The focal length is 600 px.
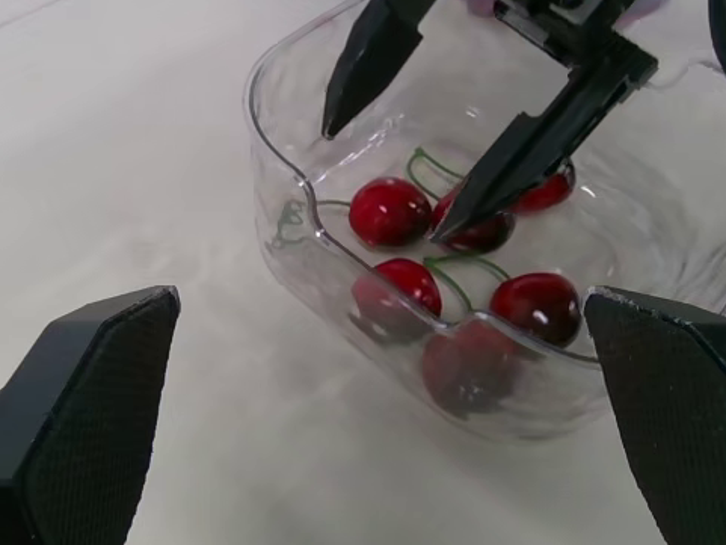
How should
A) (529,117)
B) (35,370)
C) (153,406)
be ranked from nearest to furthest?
(35,370) < (153,406) < (529,117)

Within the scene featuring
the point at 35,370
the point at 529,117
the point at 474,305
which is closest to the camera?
the point at 35,370

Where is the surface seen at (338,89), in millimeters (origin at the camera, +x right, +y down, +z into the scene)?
(-9, -67, 216)

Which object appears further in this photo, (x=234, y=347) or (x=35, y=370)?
(x=234, y=347)

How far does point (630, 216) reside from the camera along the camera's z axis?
27.0cm

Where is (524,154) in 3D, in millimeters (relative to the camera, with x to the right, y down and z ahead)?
(48, -35, 179)

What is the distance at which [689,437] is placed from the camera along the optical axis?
0.08 metres

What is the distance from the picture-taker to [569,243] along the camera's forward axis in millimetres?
257

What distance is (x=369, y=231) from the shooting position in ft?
0.74

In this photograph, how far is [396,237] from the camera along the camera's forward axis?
0.23m

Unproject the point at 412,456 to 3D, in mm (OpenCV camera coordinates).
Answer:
(16, 59, 193)

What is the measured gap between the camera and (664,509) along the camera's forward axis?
3.22 inches

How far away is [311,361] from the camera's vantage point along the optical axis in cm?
20.6

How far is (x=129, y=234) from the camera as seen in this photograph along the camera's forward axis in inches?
8.84

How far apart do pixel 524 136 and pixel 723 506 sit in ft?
0.42

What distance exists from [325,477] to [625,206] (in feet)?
0.60

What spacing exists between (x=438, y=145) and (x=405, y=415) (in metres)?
0.13

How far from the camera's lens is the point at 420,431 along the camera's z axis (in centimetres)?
19.8

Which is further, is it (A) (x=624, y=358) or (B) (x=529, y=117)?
(B) (x=529, y=117)

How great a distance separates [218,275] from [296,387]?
5.2 cm

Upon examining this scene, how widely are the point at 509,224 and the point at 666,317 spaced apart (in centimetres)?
16.1
